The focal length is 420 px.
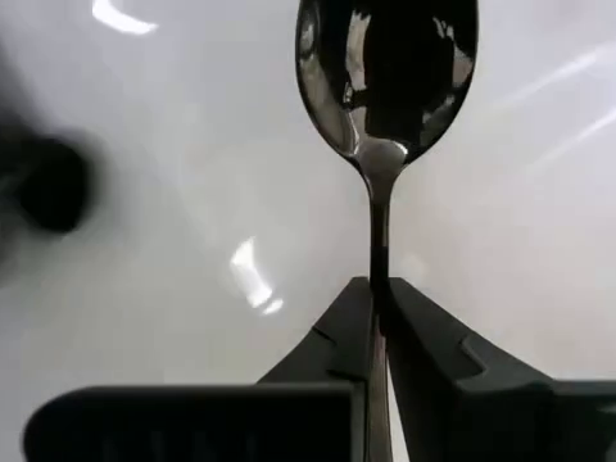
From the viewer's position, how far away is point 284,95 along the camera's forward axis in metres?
0.18

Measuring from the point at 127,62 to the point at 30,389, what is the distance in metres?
0.14

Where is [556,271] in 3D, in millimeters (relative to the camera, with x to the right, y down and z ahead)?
(110, 18, 174)

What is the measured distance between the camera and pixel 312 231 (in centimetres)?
17.8

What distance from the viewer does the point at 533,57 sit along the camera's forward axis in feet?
0.61

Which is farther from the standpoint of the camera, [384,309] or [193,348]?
[193,348]

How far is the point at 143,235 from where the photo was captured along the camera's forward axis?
0.18 meters

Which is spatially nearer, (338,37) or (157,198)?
(338,37)

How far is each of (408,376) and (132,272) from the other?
0.441ft

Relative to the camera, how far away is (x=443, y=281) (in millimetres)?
175

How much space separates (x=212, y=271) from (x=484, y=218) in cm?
11.9

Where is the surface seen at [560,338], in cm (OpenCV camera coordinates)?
(11.0, 4.7, 17.1)

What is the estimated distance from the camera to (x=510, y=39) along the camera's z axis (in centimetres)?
18.6

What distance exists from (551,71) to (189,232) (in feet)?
0.59

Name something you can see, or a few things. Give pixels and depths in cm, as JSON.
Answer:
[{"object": "glossy dark spoon", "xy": [386, 77], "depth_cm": 9.0}]

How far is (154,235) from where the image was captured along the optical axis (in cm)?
17.9

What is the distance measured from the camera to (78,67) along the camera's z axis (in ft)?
0.62
